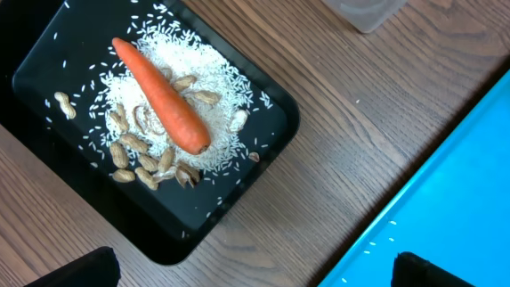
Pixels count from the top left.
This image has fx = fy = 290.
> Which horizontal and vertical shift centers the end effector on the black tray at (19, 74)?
left 23.9 centimetres / up 2.4 centimetres
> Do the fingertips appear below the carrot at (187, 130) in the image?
yes
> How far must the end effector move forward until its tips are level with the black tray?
approx. 22.6 centimetres
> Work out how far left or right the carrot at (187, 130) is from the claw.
left 5.6 centimetres
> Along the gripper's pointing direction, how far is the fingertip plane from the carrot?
approx. 15.3 centimetres
